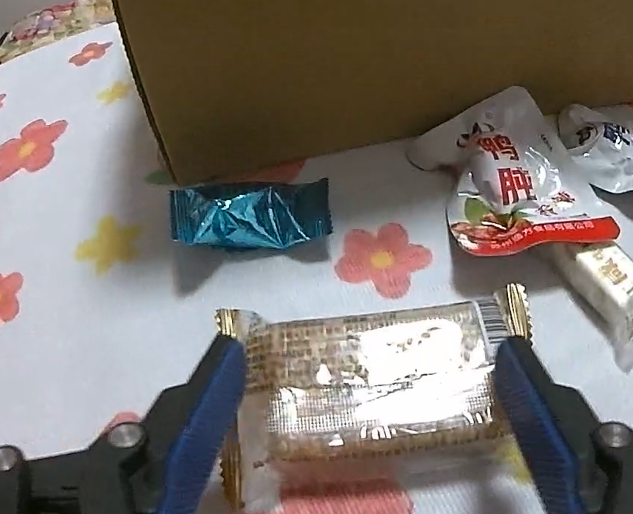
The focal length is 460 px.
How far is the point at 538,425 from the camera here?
78 millimetres

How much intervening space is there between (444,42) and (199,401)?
158 millimetres

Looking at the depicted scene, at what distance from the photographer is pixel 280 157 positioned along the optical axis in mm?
200

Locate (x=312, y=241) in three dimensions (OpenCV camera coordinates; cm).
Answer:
(-0.1, -0.6, 17.9)

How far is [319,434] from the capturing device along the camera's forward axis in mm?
115

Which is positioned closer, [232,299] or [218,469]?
[218,469]

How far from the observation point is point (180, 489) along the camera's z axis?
0.236 ft

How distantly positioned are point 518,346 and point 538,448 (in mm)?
30

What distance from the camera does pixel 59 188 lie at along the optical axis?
208 mm

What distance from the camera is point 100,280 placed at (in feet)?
0.572

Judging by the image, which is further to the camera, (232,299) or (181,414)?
(232,299)

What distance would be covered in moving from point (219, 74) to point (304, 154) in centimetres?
5.8

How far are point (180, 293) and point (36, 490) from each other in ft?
0.353

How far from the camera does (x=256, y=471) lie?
0.120 metres

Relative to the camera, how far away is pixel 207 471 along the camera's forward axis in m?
0.086

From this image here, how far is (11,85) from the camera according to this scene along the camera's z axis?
0.285m

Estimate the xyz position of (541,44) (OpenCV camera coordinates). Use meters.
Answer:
(0.101, -0.097, 0.174)

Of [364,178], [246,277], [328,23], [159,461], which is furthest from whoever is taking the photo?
[364,178]

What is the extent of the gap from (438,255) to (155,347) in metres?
0.111

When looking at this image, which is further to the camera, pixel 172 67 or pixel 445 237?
pixel 445 237

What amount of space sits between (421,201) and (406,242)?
0.023 m

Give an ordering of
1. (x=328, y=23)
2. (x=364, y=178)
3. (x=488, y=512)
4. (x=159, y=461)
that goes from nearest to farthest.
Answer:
1. (x=159, y=461)
2. (x=488, y=512)
3. (x=328, y=23)
4. (x=364, y=178)

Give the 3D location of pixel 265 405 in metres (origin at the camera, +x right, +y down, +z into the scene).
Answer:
(-0.015, 0.041, 0.123)
